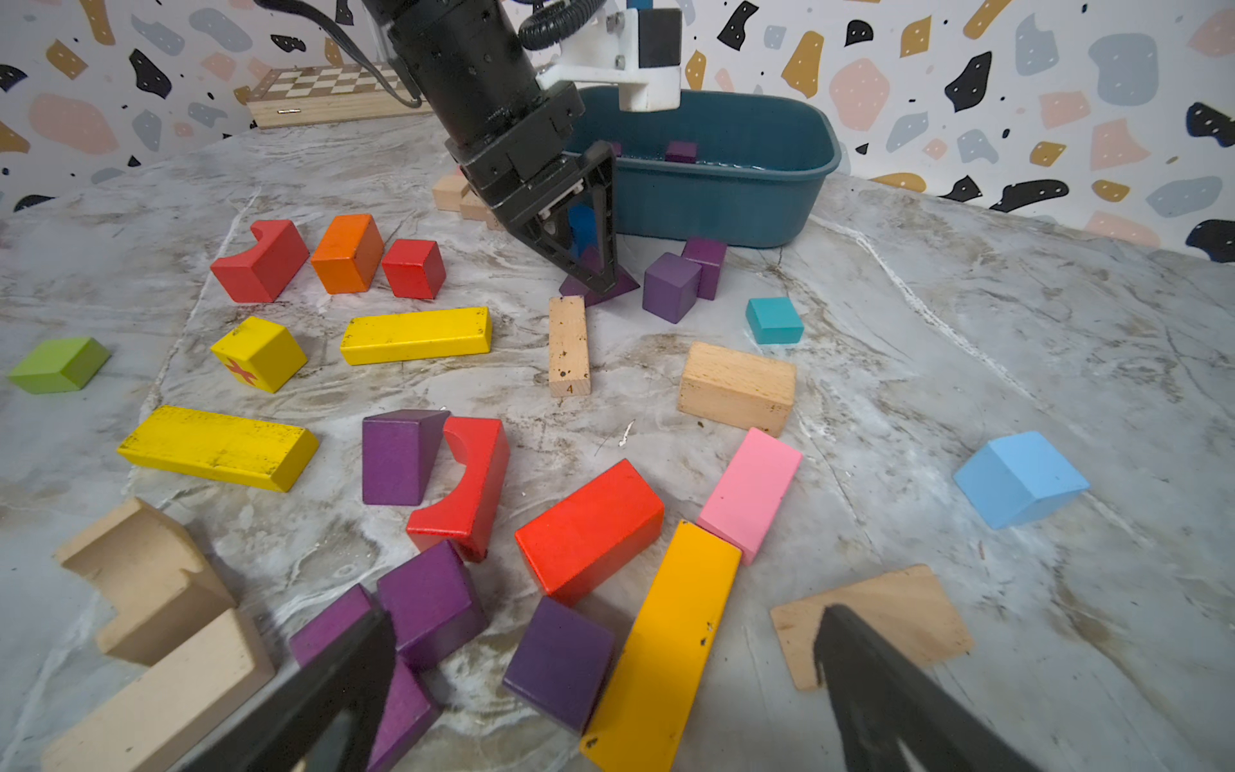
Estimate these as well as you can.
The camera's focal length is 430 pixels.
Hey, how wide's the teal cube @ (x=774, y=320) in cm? 3.3 cm
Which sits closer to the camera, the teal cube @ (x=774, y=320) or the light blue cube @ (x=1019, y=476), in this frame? the light blue cube
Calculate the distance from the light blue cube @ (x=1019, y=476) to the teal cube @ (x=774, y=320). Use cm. 14.2 cm
